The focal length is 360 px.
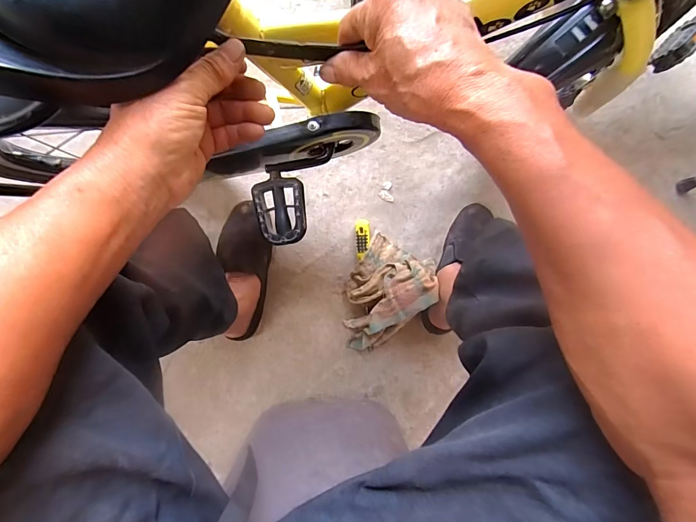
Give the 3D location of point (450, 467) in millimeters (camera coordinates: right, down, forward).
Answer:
(75, 152, 267)

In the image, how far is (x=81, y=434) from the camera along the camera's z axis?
0.245m

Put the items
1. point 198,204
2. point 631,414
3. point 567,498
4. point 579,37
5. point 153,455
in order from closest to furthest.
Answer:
point 631,414 → point 567,498 → point 153,455 → point 579,37 → point 198,204

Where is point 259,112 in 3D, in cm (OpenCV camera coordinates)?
(-6.6, -11.1, 27.2)

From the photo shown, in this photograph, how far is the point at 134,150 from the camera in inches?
8.31

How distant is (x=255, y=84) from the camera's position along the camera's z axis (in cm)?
27.5

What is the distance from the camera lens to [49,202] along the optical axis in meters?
0.193

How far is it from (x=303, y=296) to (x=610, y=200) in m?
0.574

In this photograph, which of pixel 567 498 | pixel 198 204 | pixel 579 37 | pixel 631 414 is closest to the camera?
pixel 631 414

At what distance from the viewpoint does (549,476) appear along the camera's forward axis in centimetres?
22.9

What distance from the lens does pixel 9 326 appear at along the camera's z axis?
17.5 centimetres

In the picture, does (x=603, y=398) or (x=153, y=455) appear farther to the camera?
(x=153, y=455)

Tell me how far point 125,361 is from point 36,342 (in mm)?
119

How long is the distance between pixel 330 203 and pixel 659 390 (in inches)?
22.79

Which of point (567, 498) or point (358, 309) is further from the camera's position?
point (358, 309)

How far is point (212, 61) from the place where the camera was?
0.790 ft

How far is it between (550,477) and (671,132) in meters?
0.770

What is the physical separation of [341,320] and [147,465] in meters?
0.457

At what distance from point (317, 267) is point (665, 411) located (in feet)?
1.877

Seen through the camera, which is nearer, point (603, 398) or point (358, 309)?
point (603, 398)

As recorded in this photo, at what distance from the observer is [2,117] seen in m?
0.261

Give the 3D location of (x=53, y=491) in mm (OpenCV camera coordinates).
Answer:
(-192, 150, 236)

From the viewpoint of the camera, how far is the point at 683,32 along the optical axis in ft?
1.751
